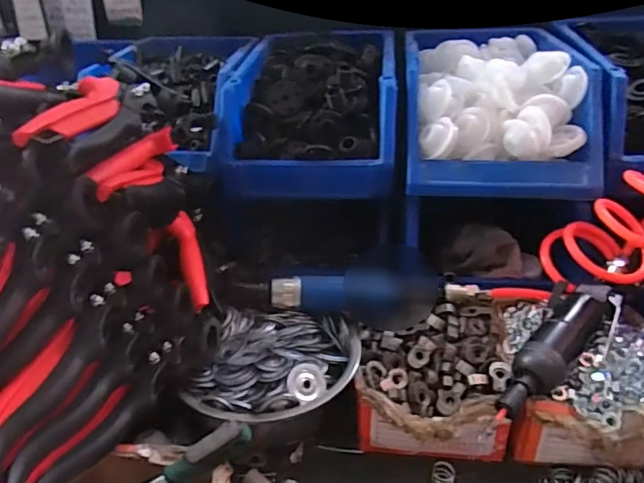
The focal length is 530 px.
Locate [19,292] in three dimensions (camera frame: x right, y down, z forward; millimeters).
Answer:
(-224, 37, 379)

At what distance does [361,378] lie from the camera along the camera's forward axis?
48.2 cm

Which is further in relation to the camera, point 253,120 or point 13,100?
point 253,120

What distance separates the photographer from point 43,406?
0.376 m

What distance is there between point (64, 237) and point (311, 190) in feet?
0.938

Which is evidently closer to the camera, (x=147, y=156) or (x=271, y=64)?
(x=147, y=156)

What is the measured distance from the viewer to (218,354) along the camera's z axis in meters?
0.489

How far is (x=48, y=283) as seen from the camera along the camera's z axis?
397mm

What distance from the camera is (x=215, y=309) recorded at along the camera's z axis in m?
0.517

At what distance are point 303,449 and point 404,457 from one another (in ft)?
0.314

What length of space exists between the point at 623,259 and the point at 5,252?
57.8 cm

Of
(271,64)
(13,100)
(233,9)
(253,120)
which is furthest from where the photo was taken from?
(233,9)

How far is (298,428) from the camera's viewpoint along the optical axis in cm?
49.4

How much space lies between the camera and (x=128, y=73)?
1.749 feet

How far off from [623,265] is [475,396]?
8.52 inches

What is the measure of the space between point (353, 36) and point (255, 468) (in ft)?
1.933

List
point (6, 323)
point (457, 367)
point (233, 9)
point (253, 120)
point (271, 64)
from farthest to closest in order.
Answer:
1. point (233, 9)
2. point (271, 64)
3. point (253, 120)
4. point (457, 367)
5. point (6, 323)

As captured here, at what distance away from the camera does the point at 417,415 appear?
464 mm

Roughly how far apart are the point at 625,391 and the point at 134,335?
416 mm

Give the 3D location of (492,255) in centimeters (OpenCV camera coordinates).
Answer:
(20.2, 1.7, 64.4)

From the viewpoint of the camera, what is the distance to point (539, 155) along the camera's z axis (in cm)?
56.8

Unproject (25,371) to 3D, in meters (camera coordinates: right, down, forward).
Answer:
(-0.222, 0.097, 0.382)
